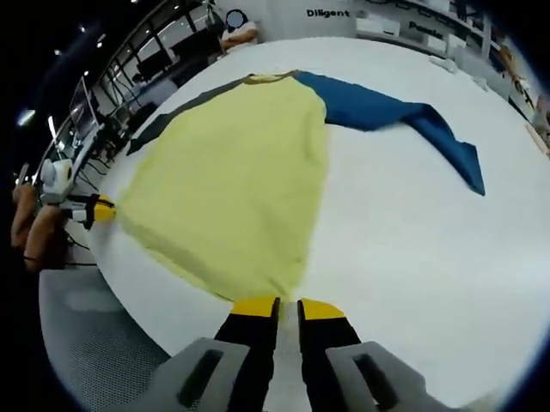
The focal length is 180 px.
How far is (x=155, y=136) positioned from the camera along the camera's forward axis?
0.33m

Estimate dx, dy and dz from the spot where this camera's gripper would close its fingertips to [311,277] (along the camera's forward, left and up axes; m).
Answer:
(0.009, -0.010, 0.006)

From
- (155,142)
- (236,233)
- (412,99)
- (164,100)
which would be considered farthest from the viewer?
(164,100)

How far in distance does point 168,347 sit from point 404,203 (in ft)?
0.93

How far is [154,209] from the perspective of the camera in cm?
20.4

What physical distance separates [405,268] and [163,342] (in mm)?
252

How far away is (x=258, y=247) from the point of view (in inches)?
6.03

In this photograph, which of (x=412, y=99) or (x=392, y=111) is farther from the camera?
(x=412, y=99)

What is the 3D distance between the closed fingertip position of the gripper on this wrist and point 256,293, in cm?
3.4

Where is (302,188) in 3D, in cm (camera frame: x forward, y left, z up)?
(17.1, -1.7, 2.5)

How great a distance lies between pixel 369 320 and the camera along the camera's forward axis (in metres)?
0.11

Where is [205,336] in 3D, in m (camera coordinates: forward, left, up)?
(0.128, 0.073, -0.113)

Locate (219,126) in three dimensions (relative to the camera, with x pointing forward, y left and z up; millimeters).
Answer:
(256, 106, 144)

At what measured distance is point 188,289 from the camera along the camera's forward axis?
0.499 feet

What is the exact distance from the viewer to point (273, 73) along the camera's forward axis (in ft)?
1.12

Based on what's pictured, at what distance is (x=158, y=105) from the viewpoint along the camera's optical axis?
1.57 meters

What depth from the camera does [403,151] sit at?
6.76 inches

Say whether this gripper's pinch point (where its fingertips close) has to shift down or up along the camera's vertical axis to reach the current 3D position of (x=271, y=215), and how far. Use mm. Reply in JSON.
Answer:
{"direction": "up", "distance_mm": 55}

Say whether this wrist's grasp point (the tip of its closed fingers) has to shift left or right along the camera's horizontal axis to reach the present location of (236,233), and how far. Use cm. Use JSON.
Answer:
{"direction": "left", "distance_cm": 5.5}

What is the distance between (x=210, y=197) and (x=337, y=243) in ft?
0.46

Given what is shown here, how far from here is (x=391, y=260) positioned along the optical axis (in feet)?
0.42

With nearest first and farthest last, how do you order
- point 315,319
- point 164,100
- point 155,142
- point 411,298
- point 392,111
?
point 315,319, point 411,298, point 392,111, point 155,142, point 164,100

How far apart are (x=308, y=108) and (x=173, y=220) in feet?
0.77

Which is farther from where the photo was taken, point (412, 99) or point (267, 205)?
point (412, 99)

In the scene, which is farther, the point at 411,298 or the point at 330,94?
the point at 330,94

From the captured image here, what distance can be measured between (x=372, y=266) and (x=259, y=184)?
0.13 meters

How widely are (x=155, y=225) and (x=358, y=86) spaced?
0.38 m
